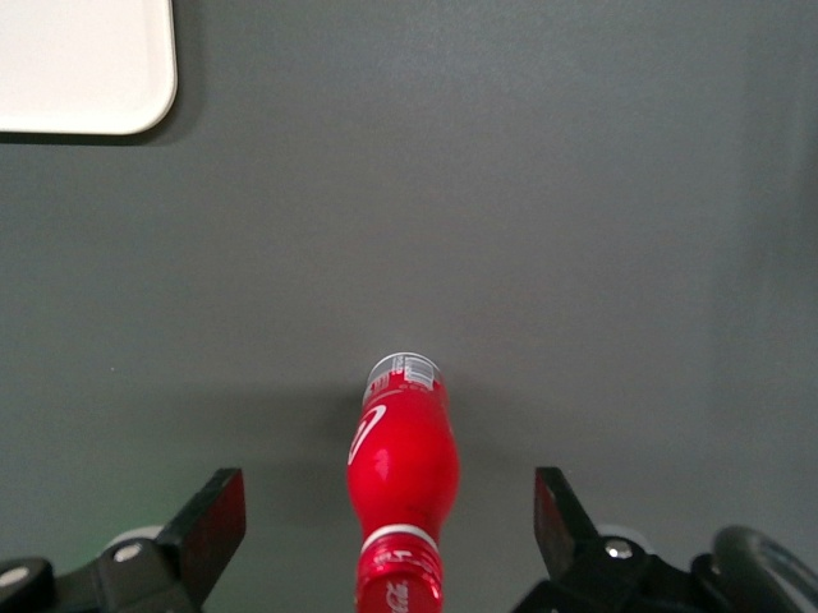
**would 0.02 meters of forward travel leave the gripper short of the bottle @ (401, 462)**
yes

